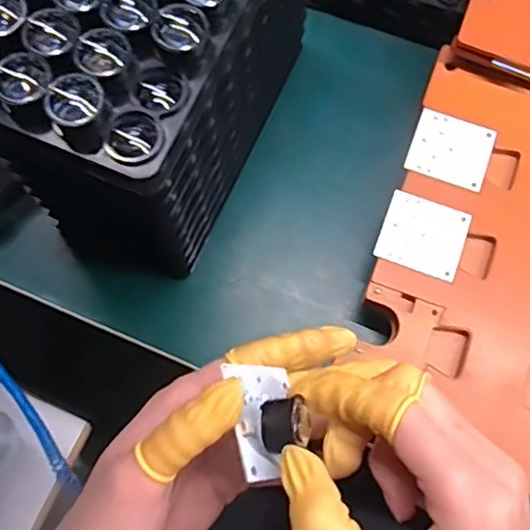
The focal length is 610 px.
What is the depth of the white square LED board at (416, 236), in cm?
36.2
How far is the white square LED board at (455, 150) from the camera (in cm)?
38.1
